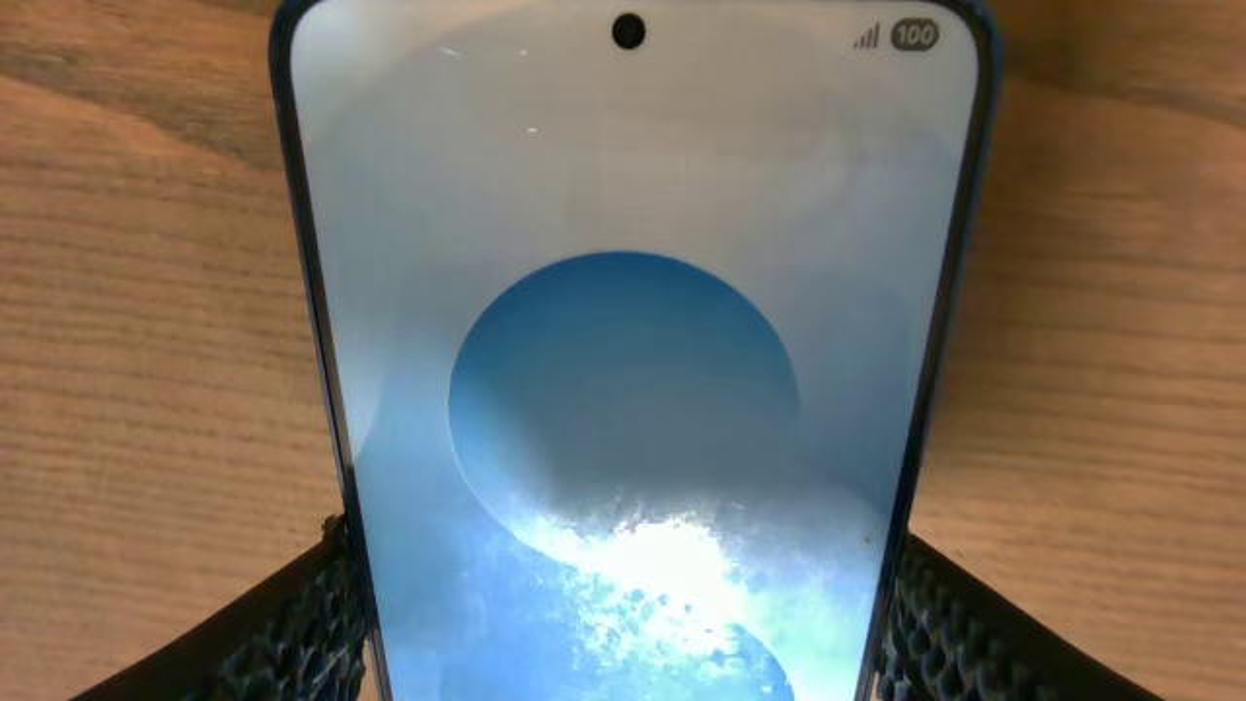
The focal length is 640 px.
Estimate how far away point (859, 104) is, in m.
0.070
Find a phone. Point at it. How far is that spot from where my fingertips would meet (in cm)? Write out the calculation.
Where the fingertips would meet: pixel (621, 575), depth ≈ 9.5 cm
Phone: pixel (637, 191), depth ≈ 7.3 cm
Forward = object depth − fingertip depth = 7.3 − 9.5 = -2.2 cm
Right of the fingertips ≈ 0.2 cm
Down from the fingertips ≈ -5.2 cm
Straight-line distance = √(forward² + right² + down²) = √((-2.2)² + 0.2² + (-5.2)²) = 5.6 cm
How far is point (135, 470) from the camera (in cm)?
11.1
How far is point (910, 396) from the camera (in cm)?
8.2
